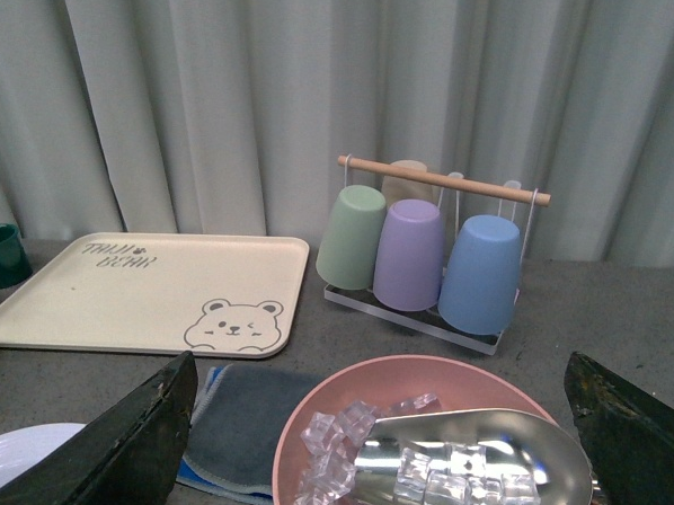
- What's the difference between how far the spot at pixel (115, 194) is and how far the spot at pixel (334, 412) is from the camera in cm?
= 33.6
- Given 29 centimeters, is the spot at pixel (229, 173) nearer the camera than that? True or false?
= False
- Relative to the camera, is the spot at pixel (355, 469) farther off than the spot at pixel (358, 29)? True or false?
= False
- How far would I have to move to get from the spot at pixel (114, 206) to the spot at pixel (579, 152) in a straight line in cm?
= 71.2
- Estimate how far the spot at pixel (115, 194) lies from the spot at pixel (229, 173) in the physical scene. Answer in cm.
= 19.1
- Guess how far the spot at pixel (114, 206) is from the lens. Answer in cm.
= 71.7
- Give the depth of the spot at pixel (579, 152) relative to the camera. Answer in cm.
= 64.2
